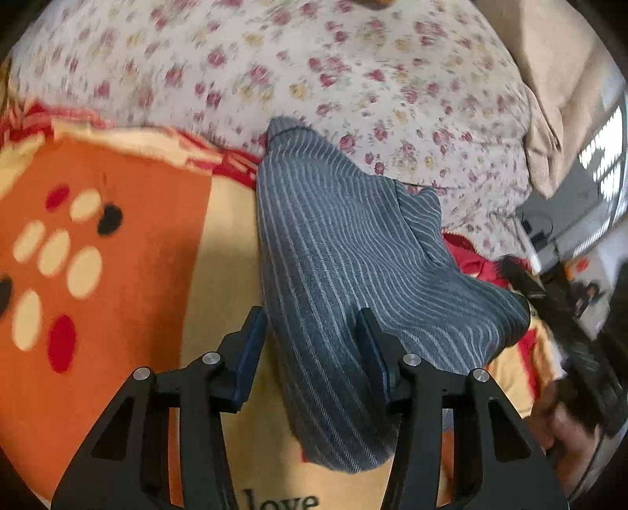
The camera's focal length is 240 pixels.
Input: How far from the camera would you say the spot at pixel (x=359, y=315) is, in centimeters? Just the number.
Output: 10.8
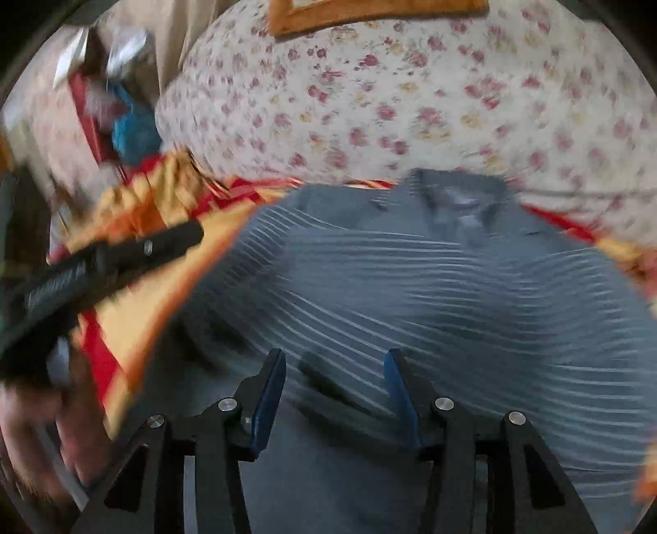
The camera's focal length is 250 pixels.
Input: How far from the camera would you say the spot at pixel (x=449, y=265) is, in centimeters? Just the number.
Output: 18.4
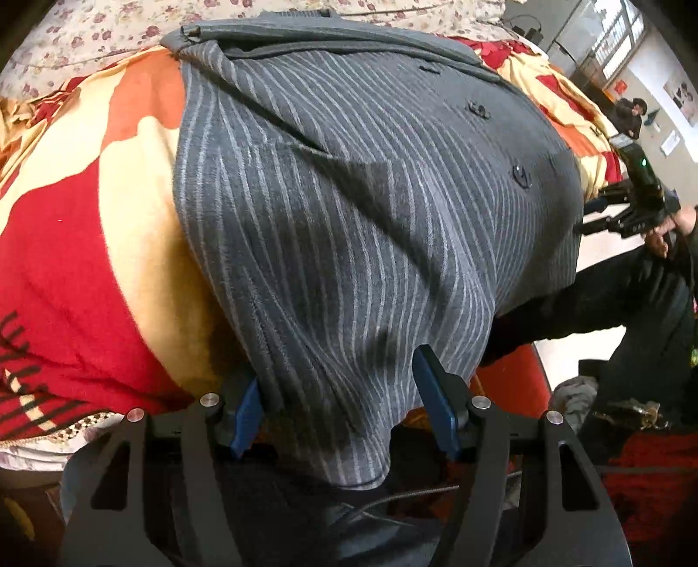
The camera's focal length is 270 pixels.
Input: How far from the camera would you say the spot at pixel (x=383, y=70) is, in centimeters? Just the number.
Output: 16.5
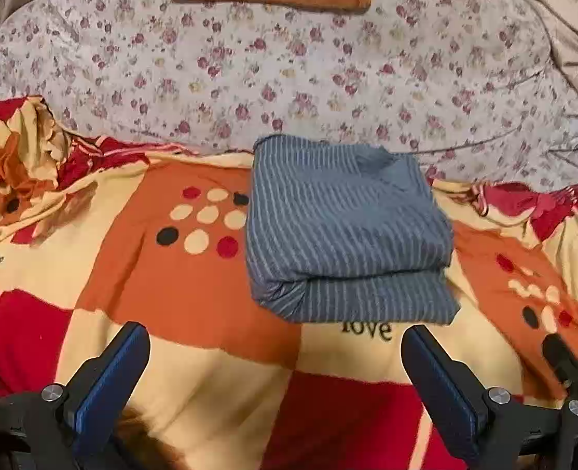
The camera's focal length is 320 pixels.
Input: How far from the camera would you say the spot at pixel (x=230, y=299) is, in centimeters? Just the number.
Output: 29.2
